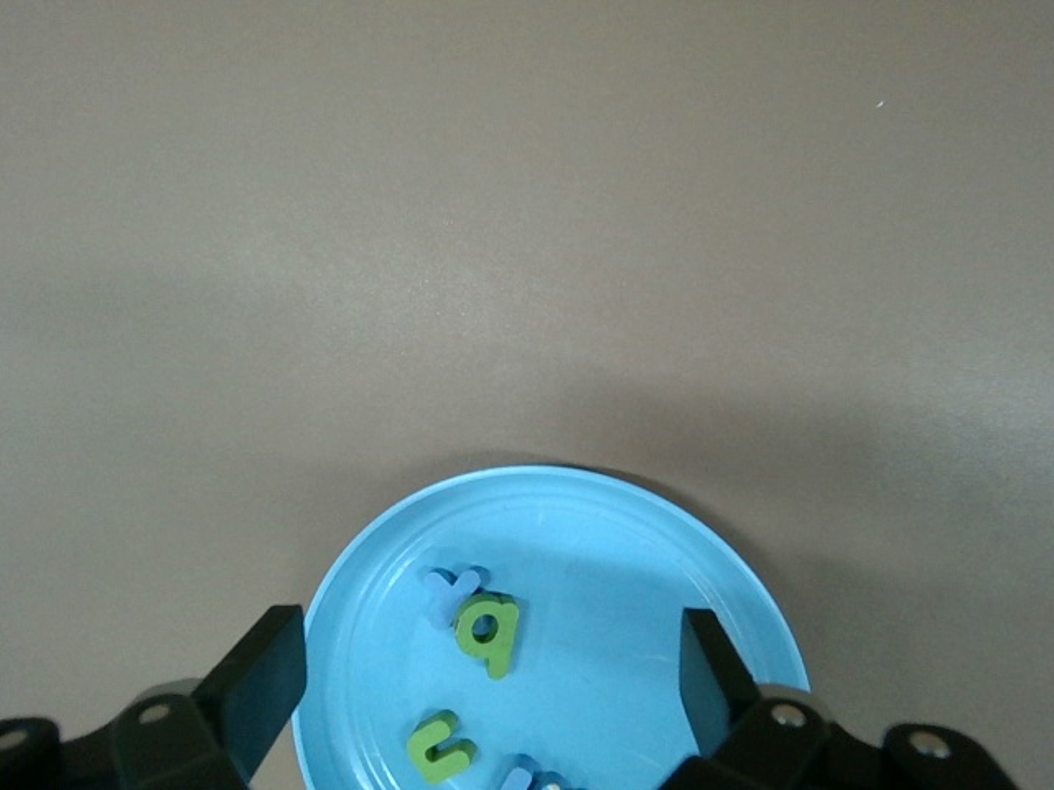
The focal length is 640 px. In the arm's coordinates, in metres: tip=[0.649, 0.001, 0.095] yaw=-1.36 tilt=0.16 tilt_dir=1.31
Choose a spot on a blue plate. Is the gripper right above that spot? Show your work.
Blue plate: pixel (601, 563)
Going straight down, the gripper lands at: (541, 551)
Error right in the image ≈ 0.025 m
Error up in the image ≈ -0.004 m
Image right, in the arm's axes = (cos(yaw), sin(yaw)) = (cos(-1.36), sin(-1.36)) = (0.209, -0.978)
Image up, in the arm's axes = (-sin(yaw), cos(yaw)) = (0.978, 0.209)
Move = error right × image right + error up × image up = 0.025 × (0.209, -0.978) + (-0.004) × (0.978, 0.209) = (0.001, -0.025) m
New position = tip + move = (0.649, 0.001) + (0.001, -0.025) = (0.650, -0.024) m
Length of the move = √(0.001² + (-0.025)²) = 0.025 m
Lined up (within 0.02 m)? 0.025 ≥ 0.02, so no
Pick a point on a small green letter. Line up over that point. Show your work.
Small green letter: pixel (488, 641)
Going straight down, the gripper lands at: (541, 551)
Error right in the image ≈ -0.020 m
Error up in the image ≈ -0.033 m
Image right, in the arm's axes = (cos(yaw), sin(yaw)) = (cos(-1.36), sin(-1.36)) = (0.209, -0.978)
Image up, in the arm's axes = (-sin(yaw), cos(yaw)) = (0.978, 0.209)
Move = error right × image right + error up × image up = -0.020 × (0.209, -0.978) + (-0.033) × (0.978, 0.209) = (-0.036, 0.013) m
New position = tip + move = (0.649, 0.001) + (-0.036, 0.013) = (0.613, 0.014) m
Length of the move = √((-0.036)² + 0.013²) = 0.038 m
Lined up already (within 0.02 m)? 0.038 ≥ 0.02, so no
